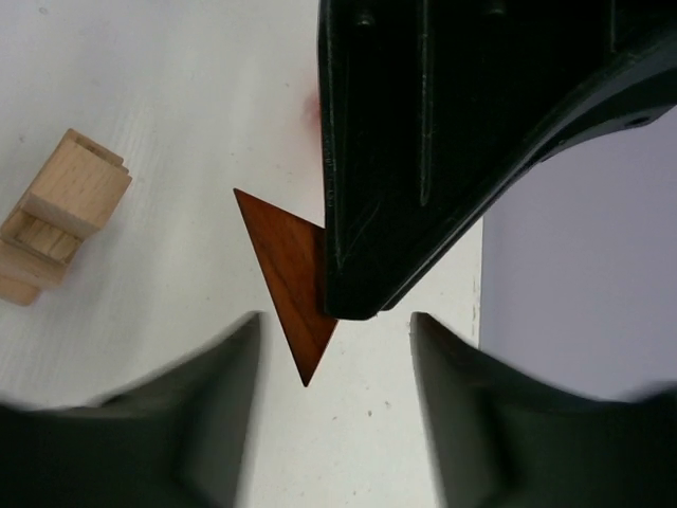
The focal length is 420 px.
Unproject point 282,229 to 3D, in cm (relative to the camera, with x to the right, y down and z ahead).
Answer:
(-1.8, -0.9, 12.0)

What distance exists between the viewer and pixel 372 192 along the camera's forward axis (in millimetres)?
104

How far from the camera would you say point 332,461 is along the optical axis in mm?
367

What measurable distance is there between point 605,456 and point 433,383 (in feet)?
0.226

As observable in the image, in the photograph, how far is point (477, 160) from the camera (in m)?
0.098

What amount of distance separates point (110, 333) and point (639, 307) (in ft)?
1.808

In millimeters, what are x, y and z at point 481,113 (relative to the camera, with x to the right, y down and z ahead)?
(31, -34, 96)

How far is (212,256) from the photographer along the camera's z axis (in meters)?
0.315

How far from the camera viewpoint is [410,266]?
0.345 ft

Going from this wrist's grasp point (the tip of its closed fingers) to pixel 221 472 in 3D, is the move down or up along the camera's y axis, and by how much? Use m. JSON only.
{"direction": "down", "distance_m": 0.028}

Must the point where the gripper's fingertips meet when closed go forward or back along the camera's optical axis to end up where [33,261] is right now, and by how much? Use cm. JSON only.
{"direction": "forward", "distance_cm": 5.0}

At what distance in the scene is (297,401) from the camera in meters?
0.350

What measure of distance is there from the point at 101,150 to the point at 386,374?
32.7 cm

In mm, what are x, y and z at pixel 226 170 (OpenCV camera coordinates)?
(-97, -72, 334)

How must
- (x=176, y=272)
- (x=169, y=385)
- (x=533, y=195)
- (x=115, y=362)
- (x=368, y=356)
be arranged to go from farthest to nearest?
(x=533, y=195) > (x=368, y=356) > (x=176, y=272) > (x=115, y=362) > (x=169, y=385)

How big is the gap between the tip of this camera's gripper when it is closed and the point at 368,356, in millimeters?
284

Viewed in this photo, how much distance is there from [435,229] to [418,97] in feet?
0.103

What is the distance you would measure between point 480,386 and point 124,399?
6.6 cm

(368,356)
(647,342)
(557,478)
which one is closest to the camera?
(557,478)

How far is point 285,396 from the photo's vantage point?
13.48 inches

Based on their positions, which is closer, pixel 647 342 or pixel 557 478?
pixel 557 478

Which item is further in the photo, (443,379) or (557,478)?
(443,379)

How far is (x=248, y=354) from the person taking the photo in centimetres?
11.2

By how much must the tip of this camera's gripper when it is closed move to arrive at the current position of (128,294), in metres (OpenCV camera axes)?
(-0.140, 0.004, 0.119)

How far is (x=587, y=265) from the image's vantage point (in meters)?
0.548

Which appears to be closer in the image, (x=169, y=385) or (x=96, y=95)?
(x=169, y=385)

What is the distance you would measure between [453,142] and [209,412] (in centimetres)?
8.0
